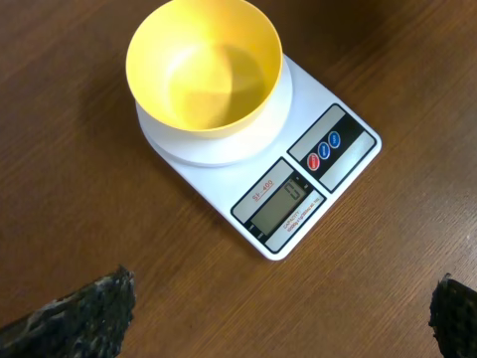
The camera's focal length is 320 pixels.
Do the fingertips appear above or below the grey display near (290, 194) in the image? Below.
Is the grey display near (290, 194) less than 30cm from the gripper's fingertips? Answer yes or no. Yes.
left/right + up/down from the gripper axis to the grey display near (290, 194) 0.3cm right, then 6.6cm down.
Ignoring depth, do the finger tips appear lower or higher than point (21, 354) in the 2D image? Higher.
